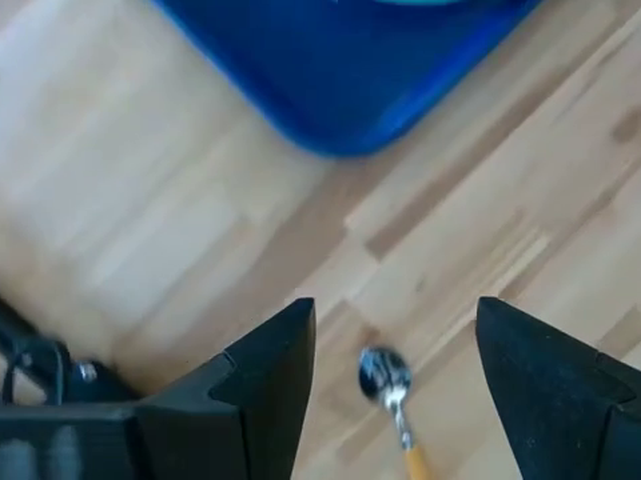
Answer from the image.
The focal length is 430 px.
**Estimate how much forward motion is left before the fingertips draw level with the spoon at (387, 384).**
around 0.202 meters

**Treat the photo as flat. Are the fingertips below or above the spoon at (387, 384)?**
above

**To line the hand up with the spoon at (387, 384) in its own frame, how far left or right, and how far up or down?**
right 0.011 meters, down 0.178 meters

